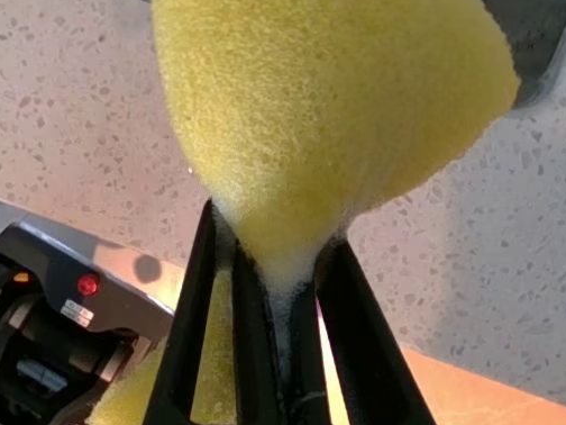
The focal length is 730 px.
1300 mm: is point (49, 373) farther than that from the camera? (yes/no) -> no
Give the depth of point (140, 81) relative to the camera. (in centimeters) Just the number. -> 29.4
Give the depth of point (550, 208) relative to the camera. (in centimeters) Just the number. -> 29.5
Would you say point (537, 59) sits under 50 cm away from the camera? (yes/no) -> yes
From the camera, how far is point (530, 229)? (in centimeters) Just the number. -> 29.6
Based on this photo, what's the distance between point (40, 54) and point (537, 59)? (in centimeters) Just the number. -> 20.4
